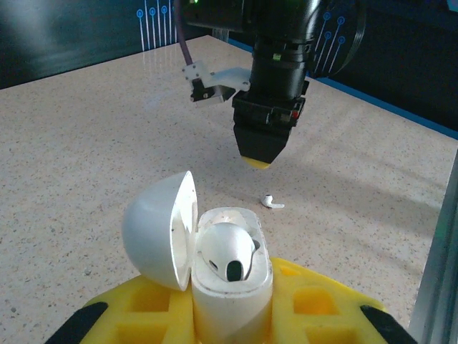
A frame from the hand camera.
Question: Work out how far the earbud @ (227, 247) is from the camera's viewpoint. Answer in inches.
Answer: Approximately 2.7 in.

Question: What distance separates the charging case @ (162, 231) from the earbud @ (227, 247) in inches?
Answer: Estimated: 0.7 in.

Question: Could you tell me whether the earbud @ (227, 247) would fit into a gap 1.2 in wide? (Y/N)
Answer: Y

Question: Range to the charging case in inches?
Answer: 2.4 in from the camera.

